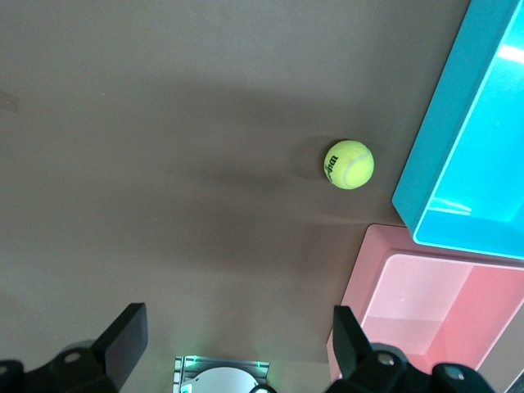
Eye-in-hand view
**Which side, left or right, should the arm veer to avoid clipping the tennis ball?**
Left.

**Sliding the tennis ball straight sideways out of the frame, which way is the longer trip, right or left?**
Left.

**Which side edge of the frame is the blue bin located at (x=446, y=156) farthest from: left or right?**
Left.

